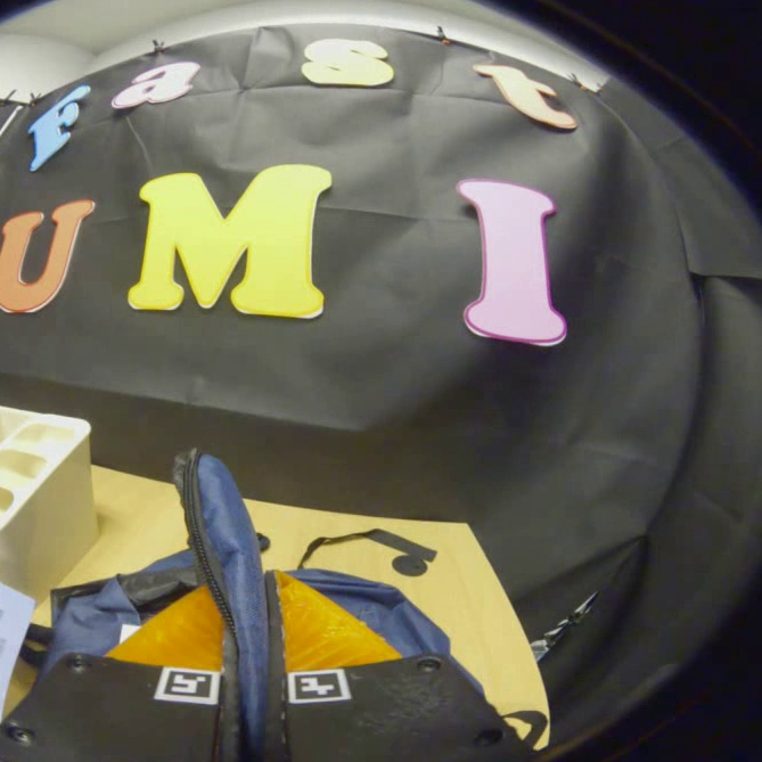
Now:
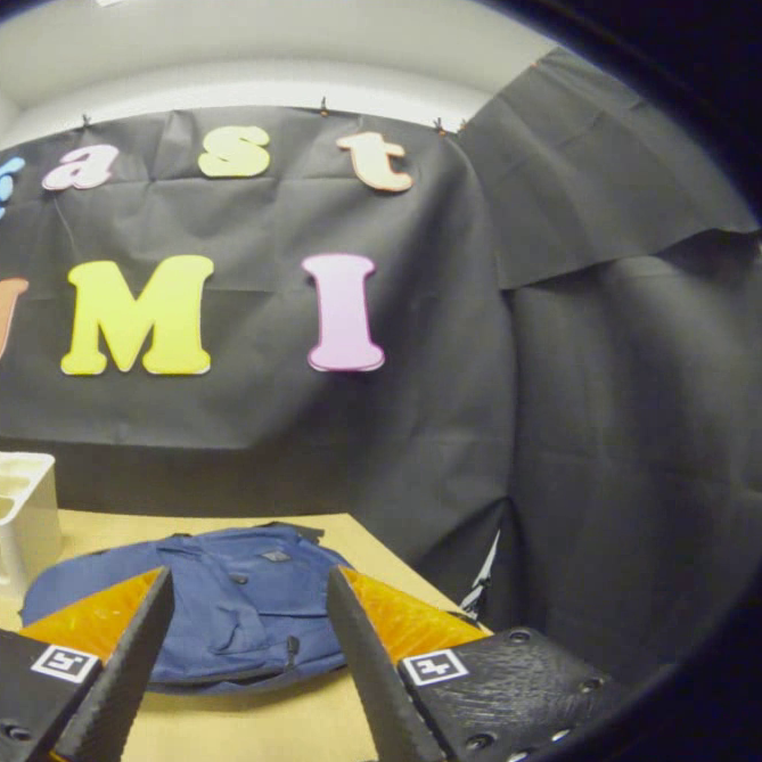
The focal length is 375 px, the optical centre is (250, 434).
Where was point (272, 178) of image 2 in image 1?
[401, 90]
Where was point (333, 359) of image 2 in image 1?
[497, 322]
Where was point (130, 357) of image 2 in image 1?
[214, 289]
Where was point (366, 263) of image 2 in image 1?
[543, 200]
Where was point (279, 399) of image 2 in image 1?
[417, 366]
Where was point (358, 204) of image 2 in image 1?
[518, 133]
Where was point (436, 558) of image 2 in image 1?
[542, 595]
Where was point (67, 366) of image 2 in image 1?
[135, 298]
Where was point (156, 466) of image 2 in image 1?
[239, 438]
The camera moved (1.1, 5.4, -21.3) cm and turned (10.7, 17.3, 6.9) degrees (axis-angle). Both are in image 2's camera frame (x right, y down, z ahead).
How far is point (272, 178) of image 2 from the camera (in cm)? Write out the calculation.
Match in image 1: (401, 90)
Lens distortion: too large to triangulate
Depth ≈ 75.4 cm
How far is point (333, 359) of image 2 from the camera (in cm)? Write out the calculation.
Match in image 1: (497, 322)
Lens distortion: too large to triangulate
Depth ≈ 74.7 cm
